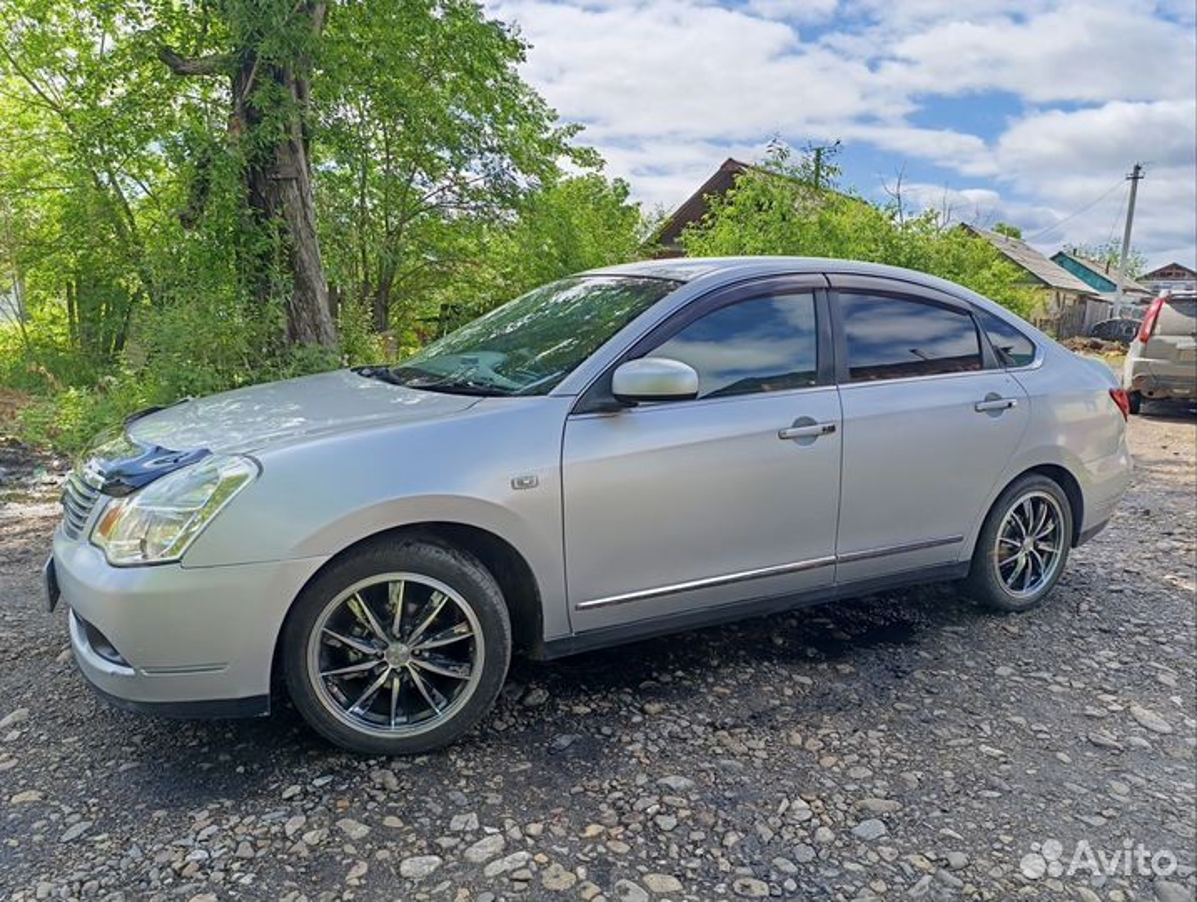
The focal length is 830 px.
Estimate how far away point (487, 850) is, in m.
2.29
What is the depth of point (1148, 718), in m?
3.17
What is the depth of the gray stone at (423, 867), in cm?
221.9
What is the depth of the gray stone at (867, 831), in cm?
243.6
